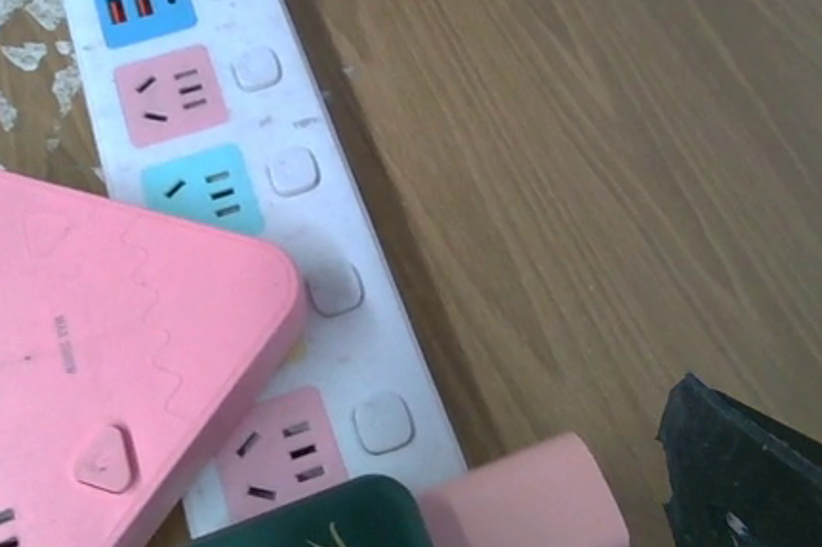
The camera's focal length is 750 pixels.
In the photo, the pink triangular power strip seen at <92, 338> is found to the left of the gripper.
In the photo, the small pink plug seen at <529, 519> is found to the right of the gripper.
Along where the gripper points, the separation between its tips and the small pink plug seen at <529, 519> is 1.6 inches.
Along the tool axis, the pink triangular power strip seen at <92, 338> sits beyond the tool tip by 3.3 inches.
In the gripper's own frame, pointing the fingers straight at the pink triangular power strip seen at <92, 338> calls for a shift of 2.2 inches left and 2.0 inches down.
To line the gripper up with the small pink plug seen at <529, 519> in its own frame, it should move 1.9 inches right and 2.6 inches down.
